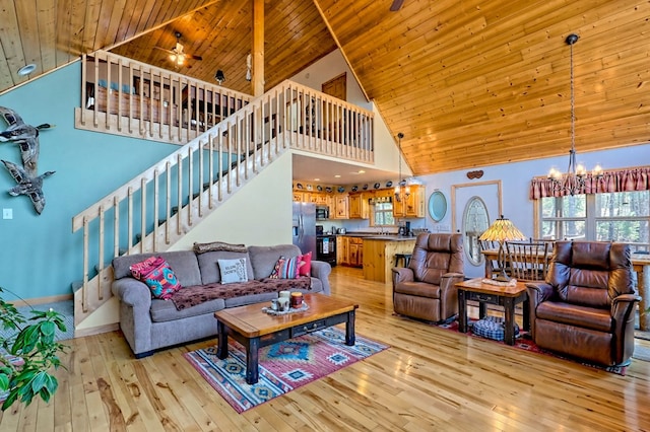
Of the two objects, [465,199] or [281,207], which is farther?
[465,199]

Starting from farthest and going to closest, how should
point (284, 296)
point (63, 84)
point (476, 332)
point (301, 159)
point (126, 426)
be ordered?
point (301, 159) → point (63, 84) → point (476, 332) → point (284, 296) → point (126, 426)

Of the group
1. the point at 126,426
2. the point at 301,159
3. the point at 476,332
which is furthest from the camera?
the point at 301,159

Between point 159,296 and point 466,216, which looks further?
point 466,216

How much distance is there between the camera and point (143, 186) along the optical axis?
149 inches

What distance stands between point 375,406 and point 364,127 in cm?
543

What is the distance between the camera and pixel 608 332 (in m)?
2.69

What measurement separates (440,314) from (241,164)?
3424mm

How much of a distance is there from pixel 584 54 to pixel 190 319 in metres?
5.71

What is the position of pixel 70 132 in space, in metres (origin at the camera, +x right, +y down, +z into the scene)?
(-3.35, -1.10, 4.21)

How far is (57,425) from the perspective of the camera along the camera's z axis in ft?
6.63

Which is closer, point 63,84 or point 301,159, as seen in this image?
point 63,84

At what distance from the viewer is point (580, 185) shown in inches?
161

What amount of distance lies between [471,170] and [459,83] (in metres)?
2.03

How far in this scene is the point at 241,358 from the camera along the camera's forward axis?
297 centimetres

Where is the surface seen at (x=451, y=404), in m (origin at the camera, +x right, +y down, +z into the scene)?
(0.89, 1.32, 2.24)

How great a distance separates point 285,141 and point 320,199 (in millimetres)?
4277

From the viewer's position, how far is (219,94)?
5.39m

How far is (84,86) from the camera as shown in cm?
422

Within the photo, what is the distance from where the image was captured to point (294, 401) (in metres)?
2.29

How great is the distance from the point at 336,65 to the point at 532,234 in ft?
18.8

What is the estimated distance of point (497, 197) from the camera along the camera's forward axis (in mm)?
6223

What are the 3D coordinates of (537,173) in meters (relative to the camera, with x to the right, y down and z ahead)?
(3.78, -0.75, 5.68)
